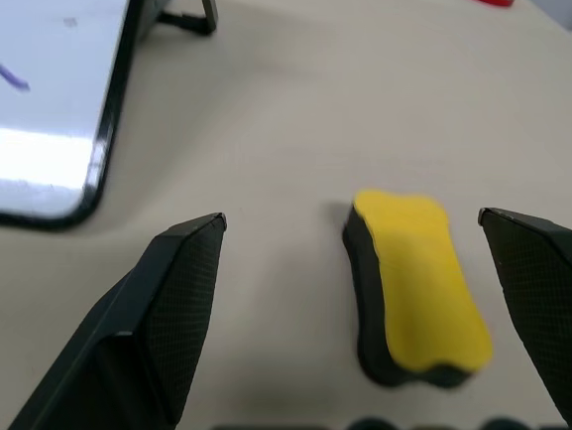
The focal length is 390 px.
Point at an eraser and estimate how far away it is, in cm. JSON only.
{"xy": [417, 287], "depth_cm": 13.7}
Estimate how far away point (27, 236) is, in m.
0.137
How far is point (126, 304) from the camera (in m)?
0.062
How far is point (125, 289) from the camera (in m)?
0.065
